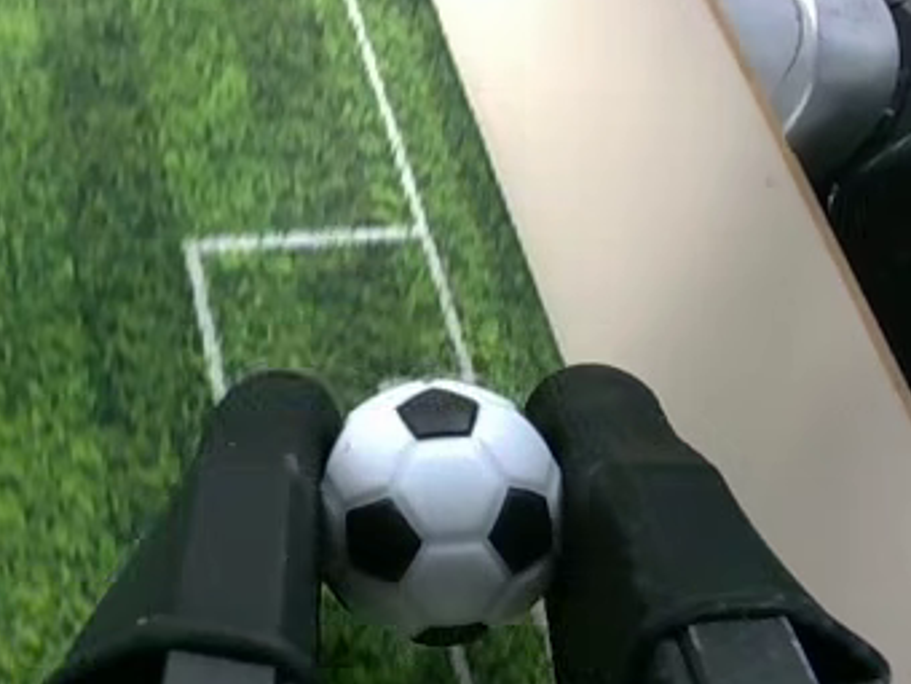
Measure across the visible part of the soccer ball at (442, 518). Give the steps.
Actual size ≈ 2.2 cm
Endpoints: (442, 379), (442, 642)
Size in the image = 642 - 379 = 263 px
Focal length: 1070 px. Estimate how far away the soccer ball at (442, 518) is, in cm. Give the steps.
Depth = focal length · actual size / size in the image = 1070 · 2.2 / 263 = 9.0 cm
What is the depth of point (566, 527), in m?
0.083
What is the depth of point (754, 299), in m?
0.141
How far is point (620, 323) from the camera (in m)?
0.134
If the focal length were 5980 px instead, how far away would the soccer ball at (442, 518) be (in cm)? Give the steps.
Depth = focal length · actual size / size in the image = 5980 · 2.2 / 263 = 50.0 cm
